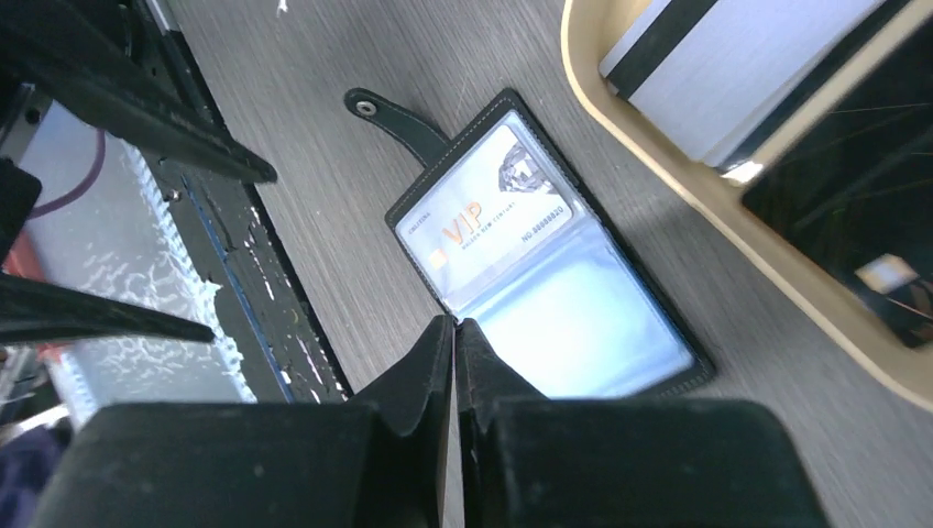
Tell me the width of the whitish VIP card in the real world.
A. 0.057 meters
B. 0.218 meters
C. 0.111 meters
A

